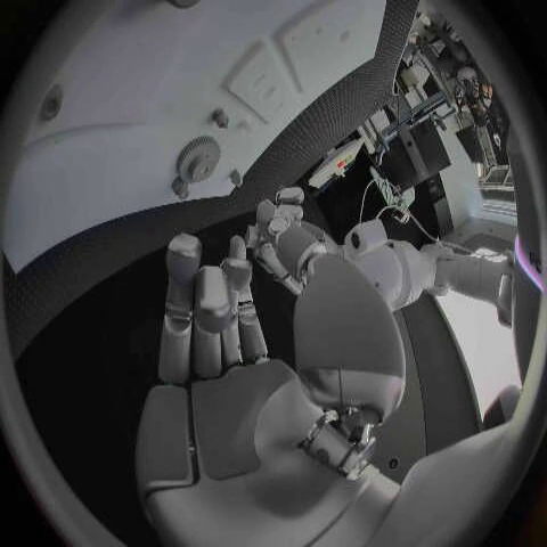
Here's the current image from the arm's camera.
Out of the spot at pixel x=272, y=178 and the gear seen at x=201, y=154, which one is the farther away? spot at pixel x=272, y=178
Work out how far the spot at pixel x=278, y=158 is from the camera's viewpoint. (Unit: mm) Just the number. 342
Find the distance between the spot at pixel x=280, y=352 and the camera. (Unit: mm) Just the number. 791
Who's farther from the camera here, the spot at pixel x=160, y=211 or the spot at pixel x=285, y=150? spot at pixel x=285, y=150
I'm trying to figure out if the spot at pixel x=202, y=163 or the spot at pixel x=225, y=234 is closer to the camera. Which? spot at pixel x=202, y=163
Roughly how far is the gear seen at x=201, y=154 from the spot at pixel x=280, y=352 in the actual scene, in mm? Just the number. 800
